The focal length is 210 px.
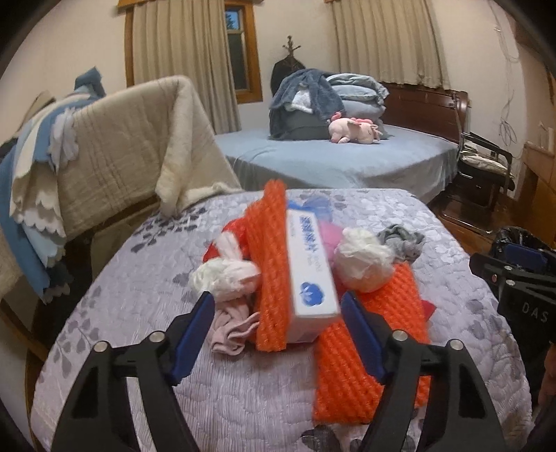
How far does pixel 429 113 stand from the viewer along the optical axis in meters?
1.536

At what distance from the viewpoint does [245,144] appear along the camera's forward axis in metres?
1.252

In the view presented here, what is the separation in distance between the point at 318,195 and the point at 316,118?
106.7 cm

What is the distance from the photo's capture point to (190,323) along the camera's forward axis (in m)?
0.084

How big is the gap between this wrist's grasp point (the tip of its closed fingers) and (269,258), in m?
0.029

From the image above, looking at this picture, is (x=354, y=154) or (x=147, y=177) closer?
(x=147, y=177)

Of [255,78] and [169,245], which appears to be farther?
[255,78]

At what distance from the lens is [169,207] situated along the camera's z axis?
356mm

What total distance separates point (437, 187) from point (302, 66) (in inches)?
93.92

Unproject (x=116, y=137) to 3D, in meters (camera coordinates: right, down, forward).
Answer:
(-0.340, -0.210, 0.316)

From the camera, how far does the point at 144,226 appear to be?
370mm

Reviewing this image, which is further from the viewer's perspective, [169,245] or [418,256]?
[169,245]

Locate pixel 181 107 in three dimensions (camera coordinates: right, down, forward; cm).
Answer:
(-20.0, -26.9, 34.9)

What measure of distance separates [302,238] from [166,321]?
165 mm

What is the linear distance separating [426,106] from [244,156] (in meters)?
2.064

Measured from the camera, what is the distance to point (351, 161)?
0.703 meters

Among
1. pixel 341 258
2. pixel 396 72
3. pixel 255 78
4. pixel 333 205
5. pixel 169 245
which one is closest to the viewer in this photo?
pixel 341 258

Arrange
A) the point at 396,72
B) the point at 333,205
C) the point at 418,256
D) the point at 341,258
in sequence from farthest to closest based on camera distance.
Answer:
the point at 396,72 → the point at 333,205 → the point at 418,256 → the point at 341,258

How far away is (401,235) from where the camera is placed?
218mm

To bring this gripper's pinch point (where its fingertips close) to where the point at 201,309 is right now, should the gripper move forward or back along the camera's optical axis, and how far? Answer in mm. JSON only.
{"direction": "back", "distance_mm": 34}

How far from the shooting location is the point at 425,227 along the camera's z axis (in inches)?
11.11

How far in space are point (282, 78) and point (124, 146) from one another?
2661mm

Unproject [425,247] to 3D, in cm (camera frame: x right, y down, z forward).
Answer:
(20.7, 1.4, 24.6)

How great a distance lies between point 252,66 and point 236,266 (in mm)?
2958

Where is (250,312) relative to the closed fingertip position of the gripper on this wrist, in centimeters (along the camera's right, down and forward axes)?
(-2.5, 3.3, 5.2)

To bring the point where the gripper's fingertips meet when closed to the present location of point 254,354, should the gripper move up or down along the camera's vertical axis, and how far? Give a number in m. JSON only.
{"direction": "down", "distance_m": 0.065}

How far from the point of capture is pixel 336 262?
170 millimetres
